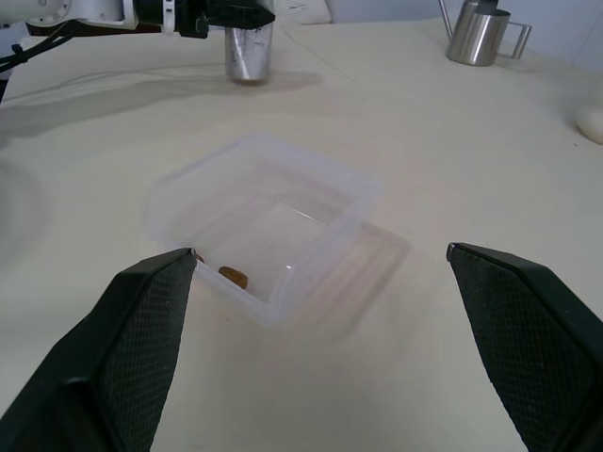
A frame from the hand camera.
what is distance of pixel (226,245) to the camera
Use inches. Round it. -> 10 inches
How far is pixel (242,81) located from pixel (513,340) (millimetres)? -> 459 millimetres
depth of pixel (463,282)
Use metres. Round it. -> 0.10 metres
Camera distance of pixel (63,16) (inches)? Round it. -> 13 inches
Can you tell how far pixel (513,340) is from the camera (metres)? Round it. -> 0.07 metres
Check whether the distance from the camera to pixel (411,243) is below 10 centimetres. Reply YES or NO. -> NO
